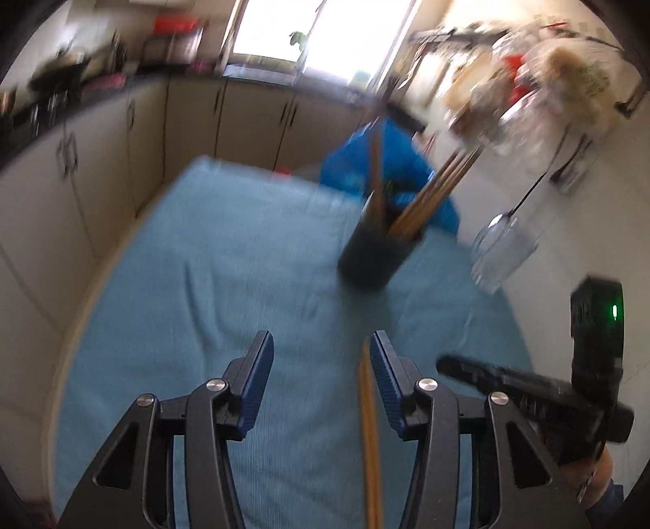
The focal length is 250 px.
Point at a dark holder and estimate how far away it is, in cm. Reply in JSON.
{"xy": [373, 256], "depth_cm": 27.8}
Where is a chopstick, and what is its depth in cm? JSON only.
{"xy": [366, 381], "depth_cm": 23.6}
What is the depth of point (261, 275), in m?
0.28
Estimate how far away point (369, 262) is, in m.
0.29
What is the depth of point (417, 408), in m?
0.07
